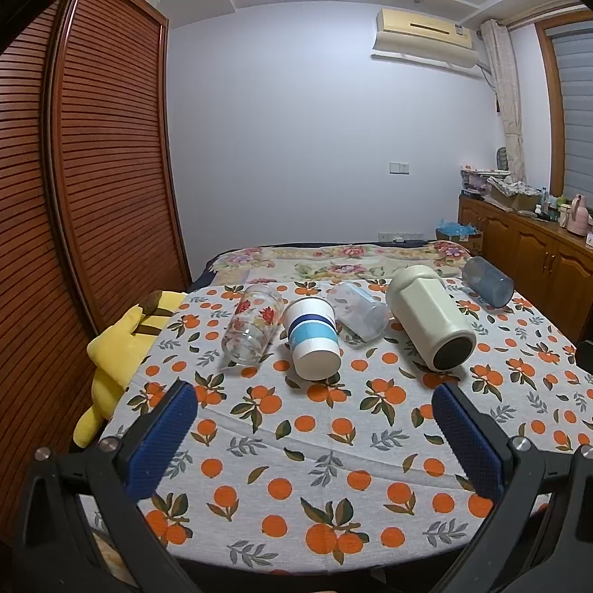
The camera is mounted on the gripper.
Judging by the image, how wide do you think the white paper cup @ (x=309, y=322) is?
6 cm
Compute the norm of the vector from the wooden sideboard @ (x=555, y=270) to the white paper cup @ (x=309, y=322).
162 cm
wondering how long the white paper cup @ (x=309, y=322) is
10 cm
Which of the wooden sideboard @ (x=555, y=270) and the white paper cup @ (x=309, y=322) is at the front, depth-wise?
the white paper cup
